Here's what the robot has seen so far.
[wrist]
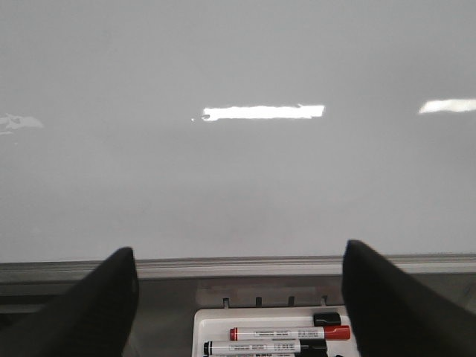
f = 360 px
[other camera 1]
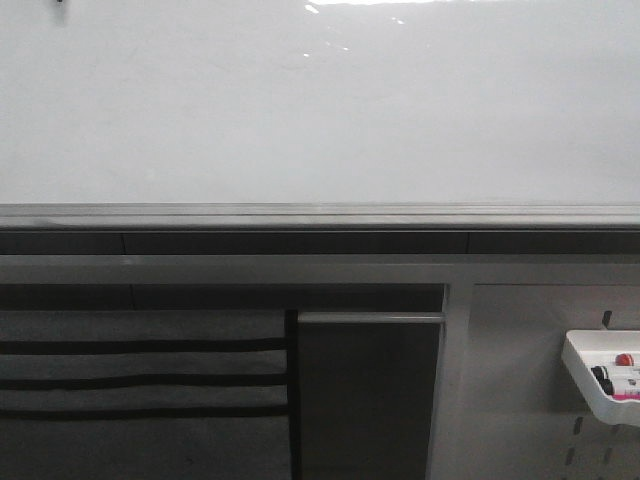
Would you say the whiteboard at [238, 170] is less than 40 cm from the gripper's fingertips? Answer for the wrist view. Yes
